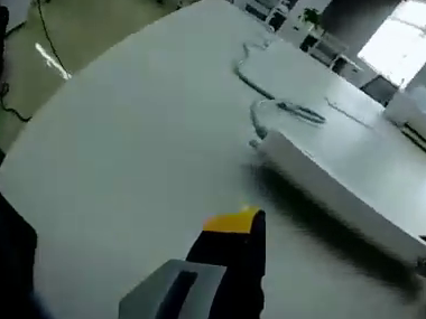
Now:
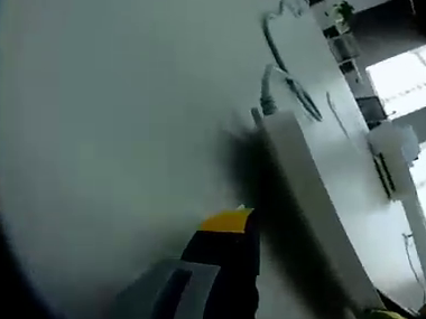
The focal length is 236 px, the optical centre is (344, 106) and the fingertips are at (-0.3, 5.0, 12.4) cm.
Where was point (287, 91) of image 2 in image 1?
[281, 113]
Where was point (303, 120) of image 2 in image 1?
[304, 131]
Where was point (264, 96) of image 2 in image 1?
[257, 129]
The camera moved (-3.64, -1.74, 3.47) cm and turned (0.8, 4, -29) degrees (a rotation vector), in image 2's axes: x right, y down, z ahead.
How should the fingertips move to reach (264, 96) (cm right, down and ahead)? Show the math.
Same point in image 1: (257, 129)
Lens distortion: too large to triangulate
Depth by eye ≈ 17.4 cm
Right of the camera ≈ -6.2 cm
Down from the camera ≈ -0.7 cm
From the fingertips = (right, down, depth) − fingertips = (-6.2, -0.7, 17.4) − (-0.3, 5.0, 12.4) = (-5.9, -5.7, 5.0) cm
Would closing now pinch that exact spot? no
